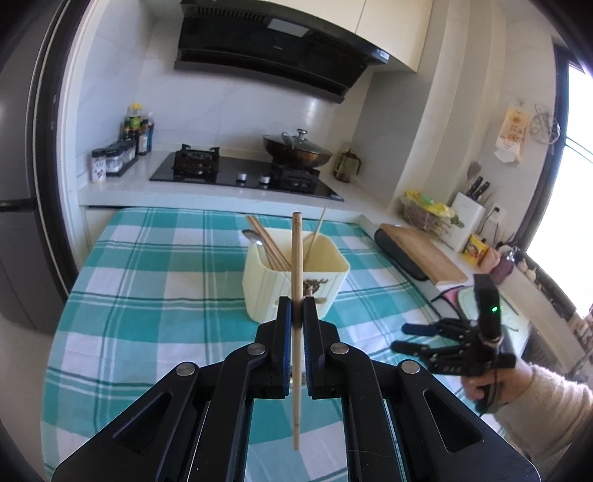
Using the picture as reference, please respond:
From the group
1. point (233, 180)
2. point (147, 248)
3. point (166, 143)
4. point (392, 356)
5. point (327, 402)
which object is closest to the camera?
point (327, 402)

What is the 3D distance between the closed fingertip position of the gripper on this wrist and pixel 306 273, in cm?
21.3

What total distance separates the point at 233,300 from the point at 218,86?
1034 millimetres

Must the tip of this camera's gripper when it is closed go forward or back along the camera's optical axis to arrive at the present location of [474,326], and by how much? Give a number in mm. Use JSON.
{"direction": "forward", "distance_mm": 90}

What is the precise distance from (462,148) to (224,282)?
110.3cm

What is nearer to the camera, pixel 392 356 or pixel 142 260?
pixel 392 356

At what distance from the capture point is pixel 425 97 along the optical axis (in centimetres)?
74.2

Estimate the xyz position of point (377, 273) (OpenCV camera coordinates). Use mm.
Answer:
(242, 80, 633)

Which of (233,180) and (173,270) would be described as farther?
(233,180)

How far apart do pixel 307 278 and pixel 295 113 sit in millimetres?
1063

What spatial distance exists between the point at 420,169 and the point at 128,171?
4.124ft

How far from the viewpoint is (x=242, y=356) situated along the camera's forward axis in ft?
0.27

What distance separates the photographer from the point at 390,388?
6.6 cm

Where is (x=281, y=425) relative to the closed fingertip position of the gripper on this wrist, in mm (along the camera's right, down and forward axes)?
(-18, 209, 110)

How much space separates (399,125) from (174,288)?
1121 mm

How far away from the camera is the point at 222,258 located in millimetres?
510

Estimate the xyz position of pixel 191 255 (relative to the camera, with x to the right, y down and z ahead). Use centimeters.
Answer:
(-23.5, 2.2, 48.5)

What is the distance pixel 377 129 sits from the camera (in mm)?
1060

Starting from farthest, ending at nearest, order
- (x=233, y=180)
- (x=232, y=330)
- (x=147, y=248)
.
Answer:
1. (x=233, y=180)
2. (x=147, y=248)
3. (x=232, y=330)

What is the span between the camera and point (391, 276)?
635 mm

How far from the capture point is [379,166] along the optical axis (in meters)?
1.06

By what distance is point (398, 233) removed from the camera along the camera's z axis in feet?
2.41

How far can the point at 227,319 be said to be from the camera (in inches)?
14.74

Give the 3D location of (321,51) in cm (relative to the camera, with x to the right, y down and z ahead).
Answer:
(12.3, -87.9, 75.4)

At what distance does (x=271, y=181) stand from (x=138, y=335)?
729 millimetres

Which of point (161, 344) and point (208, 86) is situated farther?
point (208, 86)

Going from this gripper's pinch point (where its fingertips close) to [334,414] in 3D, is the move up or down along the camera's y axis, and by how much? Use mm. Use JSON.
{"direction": "down", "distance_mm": 215}
